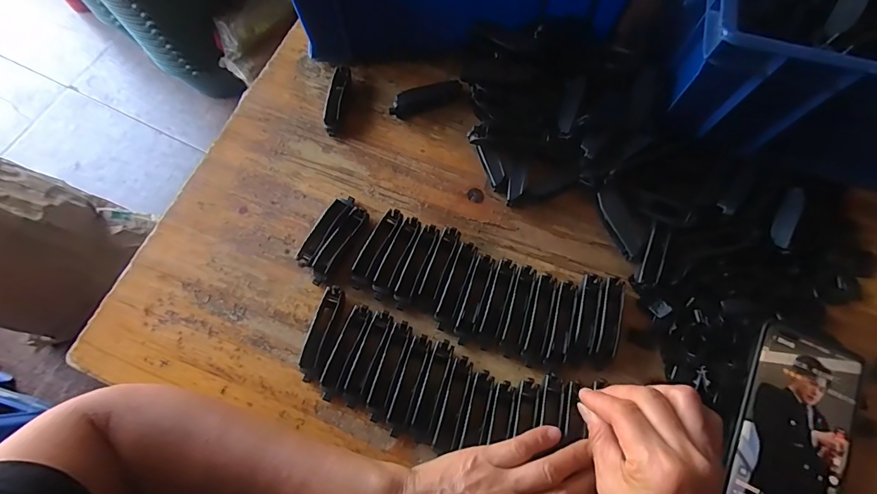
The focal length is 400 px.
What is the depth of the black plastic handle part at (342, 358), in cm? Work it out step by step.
Opposite edges: (365, 305), (323, 398)
True size: about 8.2 cm
Apparent size = sqrt((365 - 323)^2 + (398 - 305)^2) = 102 px
Depth = focal length * true size / apparent size = 400 * 8.2 / 102 = 32.2 cm
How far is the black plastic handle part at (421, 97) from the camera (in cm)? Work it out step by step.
Opposite edges: (389, 110), (462, 84)
True size: about 8.0 cm
Apparent size = sqrt((462 - 389)^2 + (110 - 84)^2) = 77 px
Depth = focal length * true size / apparent size = 400 * 8.0 / 77 = 41.6 cm
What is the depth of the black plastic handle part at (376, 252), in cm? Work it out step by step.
Opposite edges: (395, 209), (354, 287)
True size: about 7.7 cm
Apparent size = sqrt((395 - 354)^2 + (287 - 209)^2) = 88 px
Depth = focal length * true size / apparent size = 400 * 7.7 / 88 = 35.0 cm
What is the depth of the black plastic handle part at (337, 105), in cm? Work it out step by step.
Opposite edges: (346, 66), (328, 135)
True size: about 7.2 cm
Apparent size = sqrt((346 - 328)^2 + (135 - 66)^2) = 71 px
Depth = focal length * true size / apparent size = 400 * 7.2 / 71 = 40.6 cm
